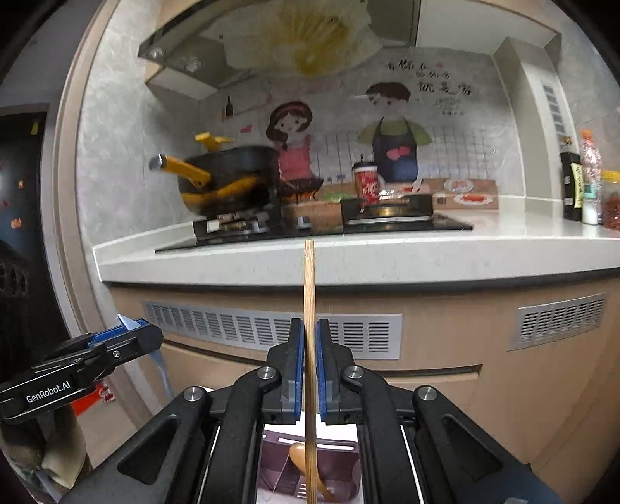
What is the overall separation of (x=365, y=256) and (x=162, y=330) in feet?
1.69

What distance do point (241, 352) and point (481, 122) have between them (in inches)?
41.24

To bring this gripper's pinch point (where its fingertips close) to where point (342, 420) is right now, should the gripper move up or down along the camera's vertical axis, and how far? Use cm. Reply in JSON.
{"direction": "down", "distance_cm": 1.8}

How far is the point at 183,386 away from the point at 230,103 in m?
1.11

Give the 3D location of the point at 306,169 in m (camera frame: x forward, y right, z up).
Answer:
(0.853, -0.007, 0.353)

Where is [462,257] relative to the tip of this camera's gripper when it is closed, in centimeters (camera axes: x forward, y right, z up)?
(11.5, 18.5, 4.3)

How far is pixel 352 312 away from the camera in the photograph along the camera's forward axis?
0.34 meters

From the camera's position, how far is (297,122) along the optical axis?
810 mm

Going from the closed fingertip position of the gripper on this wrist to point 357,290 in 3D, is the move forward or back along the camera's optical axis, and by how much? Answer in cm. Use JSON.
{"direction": "forward", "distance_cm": 19.5}

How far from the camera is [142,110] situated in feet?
1.97

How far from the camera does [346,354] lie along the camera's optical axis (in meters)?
0.10

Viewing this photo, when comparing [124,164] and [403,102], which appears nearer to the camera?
[124,164]

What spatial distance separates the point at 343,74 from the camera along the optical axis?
69.9cm

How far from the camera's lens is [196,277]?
37.6 cm

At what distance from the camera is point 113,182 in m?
0.56

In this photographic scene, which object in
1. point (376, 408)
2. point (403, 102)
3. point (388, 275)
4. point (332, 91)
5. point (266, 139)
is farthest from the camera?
point (266, 139)

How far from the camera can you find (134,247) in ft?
2.12

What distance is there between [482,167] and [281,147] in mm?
772

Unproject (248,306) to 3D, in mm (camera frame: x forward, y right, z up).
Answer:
(387, -99, -72)

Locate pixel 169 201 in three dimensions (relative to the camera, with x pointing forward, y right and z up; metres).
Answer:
(0.809, -0.548, 0.244)

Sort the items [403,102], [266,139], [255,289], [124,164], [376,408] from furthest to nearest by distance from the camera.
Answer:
[266,139] > [403,102] > [124,164] > [255,289] > [376,408]

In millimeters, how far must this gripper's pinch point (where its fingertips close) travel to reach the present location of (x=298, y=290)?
223

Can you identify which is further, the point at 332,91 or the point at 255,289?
the point at 332,91

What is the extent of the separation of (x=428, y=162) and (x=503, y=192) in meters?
0.33

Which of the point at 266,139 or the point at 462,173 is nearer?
the point at 462,173

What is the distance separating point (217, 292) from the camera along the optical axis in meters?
0.40

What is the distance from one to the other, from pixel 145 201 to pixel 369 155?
82.5 cm
